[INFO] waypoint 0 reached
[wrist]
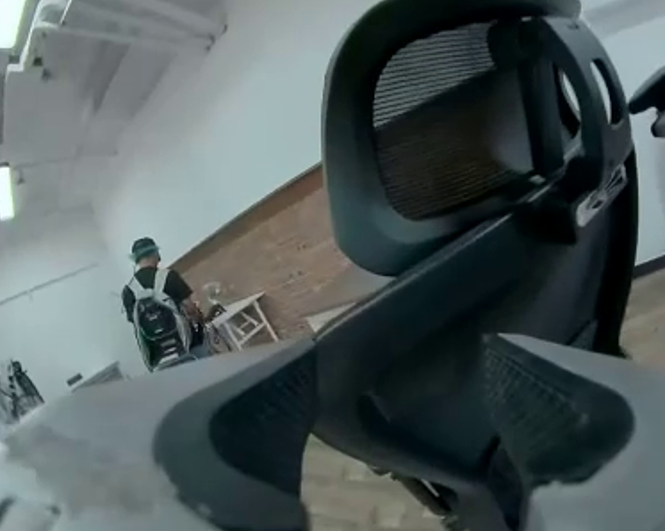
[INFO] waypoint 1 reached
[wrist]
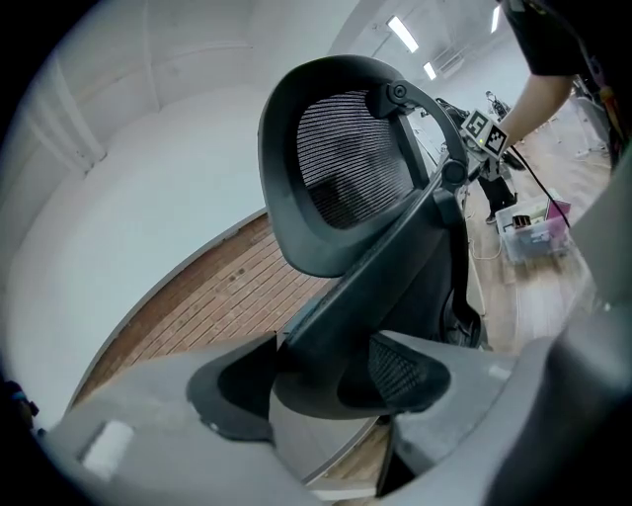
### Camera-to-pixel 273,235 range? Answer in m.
1.0m.

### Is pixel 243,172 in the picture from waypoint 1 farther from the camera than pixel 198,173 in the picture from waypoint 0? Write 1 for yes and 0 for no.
0

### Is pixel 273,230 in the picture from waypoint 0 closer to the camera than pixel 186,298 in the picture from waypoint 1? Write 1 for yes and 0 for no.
0

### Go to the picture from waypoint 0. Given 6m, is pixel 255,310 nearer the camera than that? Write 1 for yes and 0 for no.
1

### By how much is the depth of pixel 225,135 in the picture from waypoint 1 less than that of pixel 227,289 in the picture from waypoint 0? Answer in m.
1.9m.

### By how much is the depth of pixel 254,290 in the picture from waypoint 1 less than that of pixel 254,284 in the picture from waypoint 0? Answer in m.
1.7m.

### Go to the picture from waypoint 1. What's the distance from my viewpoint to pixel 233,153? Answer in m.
0.9m.

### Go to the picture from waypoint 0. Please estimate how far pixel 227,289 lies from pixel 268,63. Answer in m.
2.1m.

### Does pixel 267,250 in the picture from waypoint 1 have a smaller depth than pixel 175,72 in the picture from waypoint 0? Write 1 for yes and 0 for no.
1

